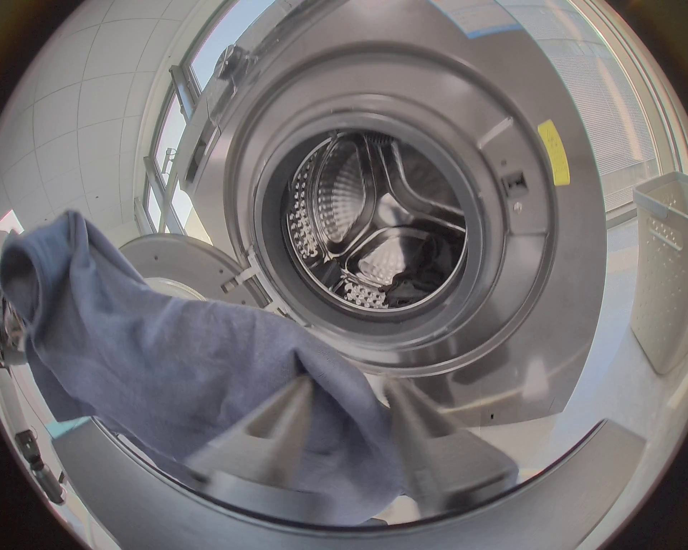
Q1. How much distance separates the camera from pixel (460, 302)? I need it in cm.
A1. About 19.0 centimetres

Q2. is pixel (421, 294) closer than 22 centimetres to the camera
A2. No

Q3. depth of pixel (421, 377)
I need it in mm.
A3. About 265 millimetres

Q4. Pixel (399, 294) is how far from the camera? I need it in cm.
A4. About 35.2 centimetres

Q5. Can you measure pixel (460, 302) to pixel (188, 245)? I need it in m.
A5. About 0.417 metres

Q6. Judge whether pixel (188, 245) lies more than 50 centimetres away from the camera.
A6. No

